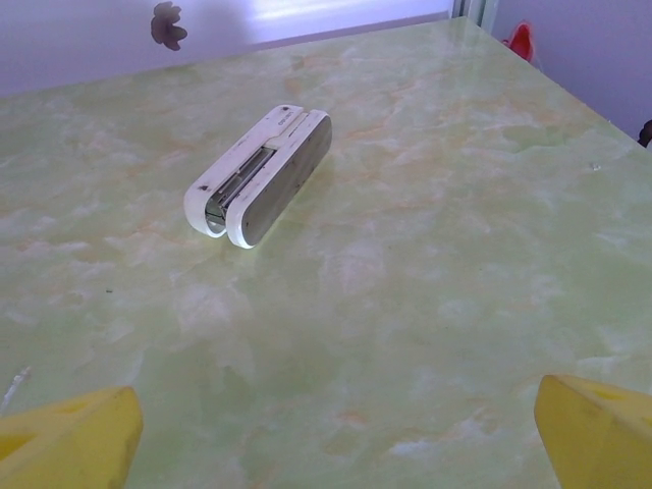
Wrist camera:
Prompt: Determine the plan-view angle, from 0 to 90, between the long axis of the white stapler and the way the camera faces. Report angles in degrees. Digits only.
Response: 31

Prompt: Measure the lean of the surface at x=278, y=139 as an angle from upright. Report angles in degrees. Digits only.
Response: 87

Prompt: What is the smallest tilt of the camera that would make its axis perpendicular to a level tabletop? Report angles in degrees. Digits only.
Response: 41

